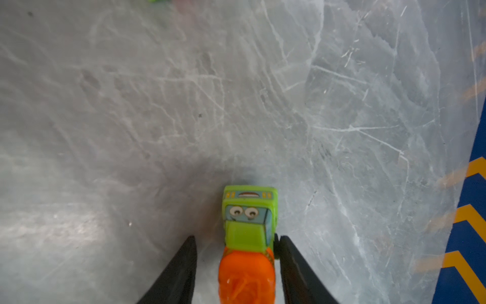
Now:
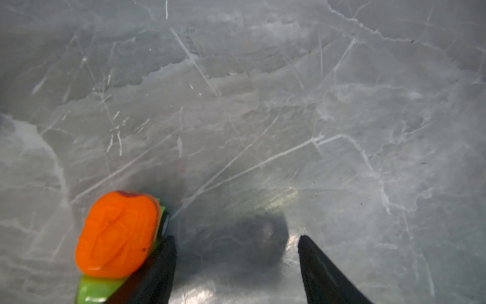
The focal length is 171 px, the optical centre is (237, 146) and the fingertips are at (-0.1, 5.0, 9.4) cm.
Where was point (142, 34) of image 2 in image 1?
[390, 9]
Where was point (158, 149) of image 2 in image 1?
[358, 84]
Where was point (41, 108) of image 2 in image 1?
out of view
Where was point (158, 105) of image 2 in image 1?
[372, 60]
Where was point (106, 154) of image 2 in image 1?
[340, 57]
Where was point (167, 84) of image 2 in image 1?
[380, 53]
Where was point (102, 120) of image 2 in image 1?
[350, 35]
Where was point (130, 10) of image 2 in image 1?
out of view
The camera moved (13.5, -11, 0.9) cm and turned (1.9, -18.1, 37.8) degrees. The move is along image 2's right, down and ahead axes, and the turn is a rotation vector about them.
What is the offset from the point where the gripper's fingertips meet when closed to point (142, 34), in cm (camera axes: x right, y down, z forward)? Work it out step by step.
Match in image 1: (390, 9)
Lens distortion: small
With the camera's turn undone = (390, 9) rotated by (-1.9, 18.1, -37.8) degrees = (340, -118)
Disparity in x = 340 − 142 = 198 px
Pixels from centre = 340 − 237 = 103 px
Depth = (focal length × move right − pixels from centre × move ahead) / disparity = (171 × 13.5 − 103 × 0.9) / 198 = (2308.5 − 92.7) / 198 = 2215.8 / 198 = 11.2 cm
Right of the camera ≈ -6.2 cm
Down from the camera ≈ -6.9 cm
Offset = (right, down, depth) − fingertips = (-6.2, -6.9, 11.2) − (-0.1, 5.0, 9.4) = (-6.1, -11.9, 1.8) cm
Between the fingers? no
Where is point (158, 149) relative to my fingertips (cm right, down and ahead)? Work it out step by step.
Match in image 1: (358, 84)
Lens distortion: small
With the camera's turn undone = (358, 84) rotated by (-1.9, 18.1, -37.8) degrees = (367, -22)
Disparity in x = 367 − 158 = 209 px
Pixels from centre = 367 − 237 = 130 px
Depth = (focal length × move right − pixels from centre × move ahead) / disparity = (171 × 13.5 − 130 × 0.9) / 209 = (2308.5 − 117) / 209 = 2191.5 / 209 = 10.5 cm
Right of the camera = (x − centre x) × depth / focal length = (158 − 237) × 10.5 / 171 = -4.9 cm
Down from the camera = (y − centre y) × depth / focal length = (149 − 146) × 10.5 / 171 = 0.2 cm
Offset = (right, down, depth) − fingertips = (-4.9, 0.2, 10.5) − (-0.1, 5.0, 9.4) = (-4.8, -4.8, 1.1) cm
Between the fingers? no
